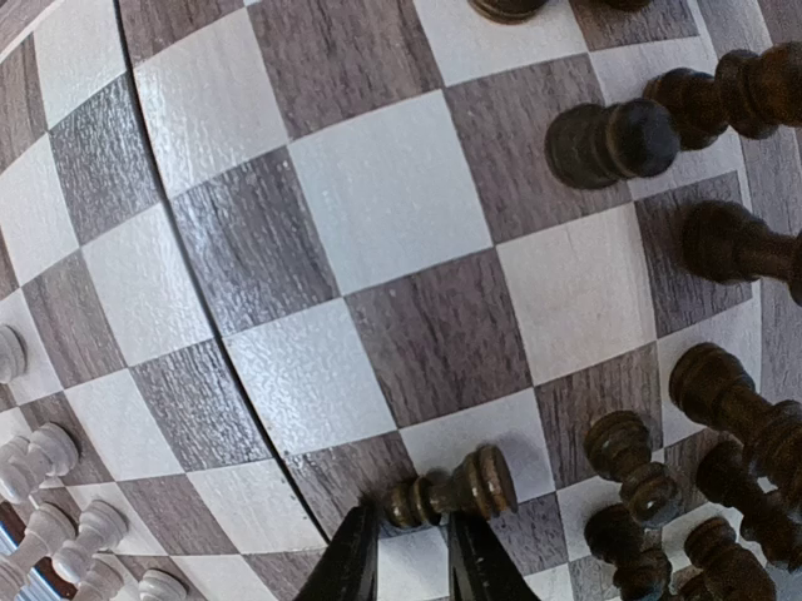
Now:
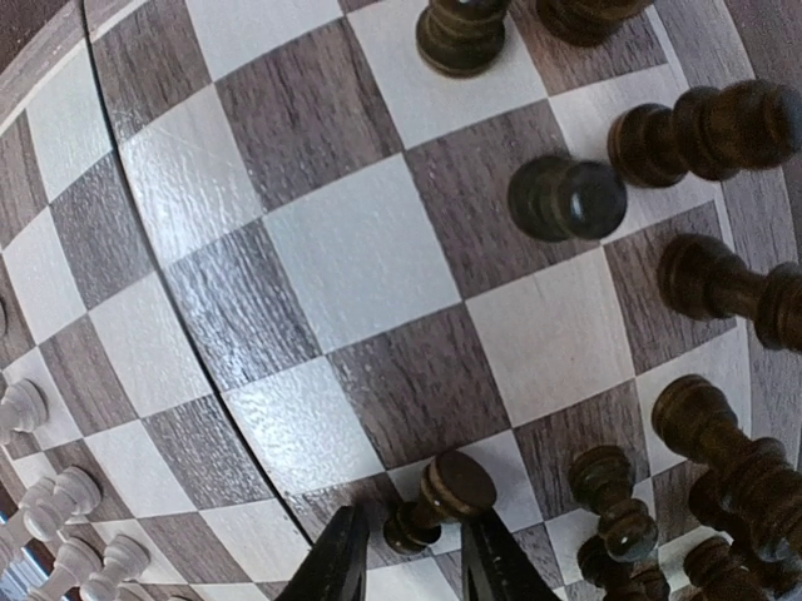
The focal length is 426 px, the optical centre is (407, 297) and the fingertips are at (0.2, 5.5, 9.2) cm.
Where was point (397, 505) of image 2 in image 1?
[407, 469]
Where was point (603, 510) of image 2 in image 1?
[624, 475]
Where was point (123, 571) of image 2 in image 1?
[99, 539]
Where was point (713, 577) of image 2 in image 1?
[715, 558]
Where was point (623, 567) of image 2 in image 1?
[635, 540]
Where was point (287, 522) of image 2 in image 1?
[284, 486]
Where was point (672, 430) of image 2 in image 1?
[691, 395]
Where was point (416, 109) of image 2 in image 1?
[459, 49]
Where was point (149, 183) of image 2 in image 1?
[163, 107]
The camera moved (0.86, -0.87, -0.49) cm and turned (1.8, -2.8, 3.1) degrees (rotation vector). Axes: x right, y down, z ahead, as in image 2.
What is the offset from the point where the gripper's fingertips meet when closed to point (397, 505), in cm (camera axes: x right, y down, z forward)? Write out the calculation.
Match in image 1: (407, 469)
Lens distortion: large, but it mostly cancels out here
With the camera's turn undone = (407, 469) rotated by (-1.8, 2.8, -3.1) degrees = (438, 484)
Parallax in x = 438 - 397 = 41 px
Pixels from centre = 438 - 407 = 31 px
Depth = (focal length * move right - pixels from centre * move ahead) / parallax = (426 * 0.86 - 31 * (-0.49)) / 41 = (366.36 - (-15.19)) / 41 = 381.55 / 41 = 9.3 cm
Right of the camera: about -0.2 cm
Down from the camera: about 4.9 cm
From the fingertips = (right, down, depth) - fingertips = (-0.2, 4.9, 9.3) - (0.2, 5.5, 9.2) = (-0.4, -0.6, 0.1) cm
Would the fingertips close on that exact spot? yes
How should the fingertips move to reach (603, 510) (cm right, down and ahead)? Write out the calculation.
Match in image 1: (624, 475)
Lens distortion: large, but it mostly cancels out here
With the camera's turn undone = (624, 475) rotated by (-1.8, 2.8, -3.1) degrees = (664, 483)
Parallax in x = 664 - 603 = 61 px
Pixels from centre = 664 - 407 = 257 px
Depth = (focal length * move right - pixels from centre * move ahead) / parallax = (426 * 0.86 - 257 * (-0.49)) / 61 = (366.36 - (-125.93)) / 61 = 492.29 / 61 = 8.1 cm
Right of the camera: about 4.4 cm
Down from the camera: about 4.8 cm
From the fingertips = (right, down, depth) - fingertips = (4.4, 4.8, 8.1) - (0.2, 5.5, 9.2) = (4.2, -0.7, -1.1) cm
Would the fingertips close on that exact spot? maybe
